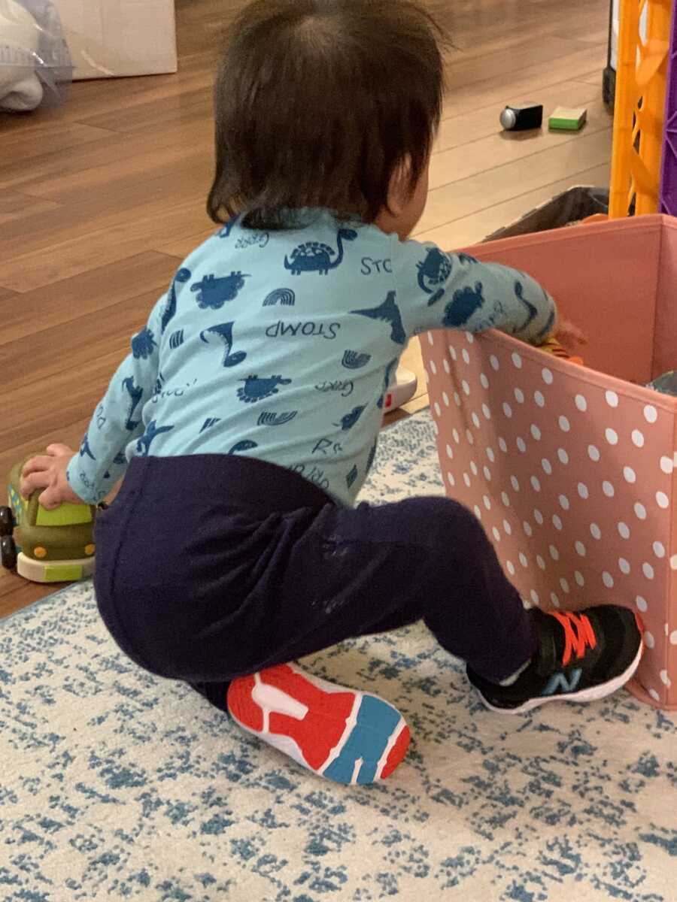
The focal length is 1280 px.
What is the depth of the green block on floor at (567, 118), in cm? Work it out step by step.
Edge pixels: (547, 121), (586, 120)
Real size ≈ 7.9 cm
Apparent size = √((586 − 547)² + (121 − 120)²) = 39 px
Depth = focal length × real size / apparent size = 1280 × 7.9 / 39 = 259.3 cm
